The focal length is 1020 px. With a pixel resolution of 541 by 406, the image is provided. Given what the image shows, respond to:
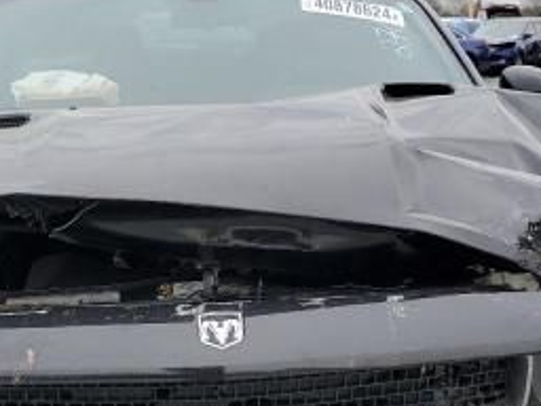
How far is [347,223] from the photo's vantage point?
6.01 ft

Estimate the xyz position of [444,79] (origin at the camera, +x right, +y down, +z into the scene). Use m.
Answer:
(0.55, -0.39, 3.40)

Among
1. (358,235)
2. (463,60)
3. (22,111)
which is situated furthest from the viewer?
(463,60)

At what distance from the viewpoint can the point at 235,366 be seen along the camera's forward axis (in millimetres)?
1614

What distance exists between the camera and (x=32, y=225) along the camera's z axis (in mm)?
2026

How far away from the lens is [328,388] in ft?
5.92

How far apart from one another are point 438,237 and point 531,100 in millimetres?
953

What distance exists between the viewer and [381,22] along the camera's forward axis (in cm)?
367

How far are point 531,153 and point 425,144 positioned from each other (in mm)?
264

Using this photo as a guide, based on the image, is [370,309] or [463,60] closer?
[370,309]

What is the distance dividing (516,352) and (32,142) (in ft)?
3.45

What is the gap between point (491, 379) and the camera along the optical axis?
1.93 m

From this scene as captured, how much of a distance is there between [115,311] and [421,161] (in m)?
0.71

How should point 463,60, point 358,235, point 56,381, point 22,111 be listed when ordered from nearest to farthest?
1. point 56,381
2. point 358,235
3. point 22,111
4. point 463,60

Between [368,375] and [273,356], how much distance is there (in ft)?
0.83

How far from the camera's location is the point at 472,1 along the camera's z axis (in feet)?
191

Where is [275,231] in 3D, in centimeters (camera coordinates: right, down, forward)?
(1, 5, 191)

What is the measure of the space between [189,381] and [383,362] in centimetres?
32

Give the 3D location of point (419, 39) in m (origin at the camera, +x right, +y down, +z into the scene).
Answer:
(0.50, -0.55, 3.65)

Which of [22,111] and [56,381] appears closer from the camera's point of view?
[56,381]

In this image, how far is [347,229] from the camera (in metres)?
1.90

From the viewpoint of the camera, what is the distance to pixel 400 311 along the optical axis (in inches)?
68.8

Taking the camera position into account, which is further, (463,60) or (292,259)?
(463,60)
